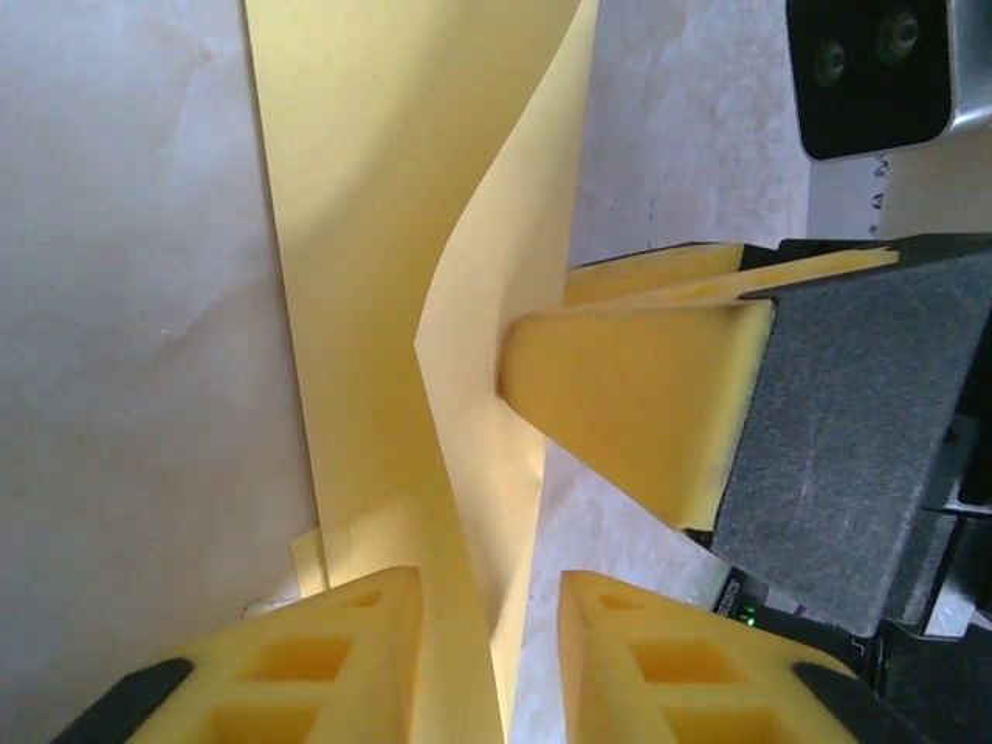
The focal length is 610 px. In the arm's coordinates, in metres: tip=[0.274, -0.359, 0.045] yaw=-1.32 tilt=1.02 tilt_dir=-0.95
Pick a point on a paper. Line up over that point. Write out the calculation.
Paper: pixel (388, 234)
Where the gripper would land: (374, 560)
Offset right in the image ≈ 0.006 m
Offset up in the image ≈ 0.056 m
Image right, in the arm's axes = (cos(yaw), sin(yaw)) = (cos(-1.32), sin(-1.32)) = (0.248, -0.969)
Image up, in the arm's axes = (-sin(yaw), cos(yaw)) = (0.969, 0.248)
Move = offset right · image right + offset up · image up = 0.006 · (0.248, -0.969) + 0.056 · (0.969, 0.248) = (0.056, 0.008) m
Target = tip + move = (0.274, -0.359) + (0.056, 0.008) = (0.330, -0.351) m
Distance to move = √(0.056² + 0.008²) = 0.057 m
Lined up before the move (within 0.02 m)? 0.057 ≥ 0.02, so no
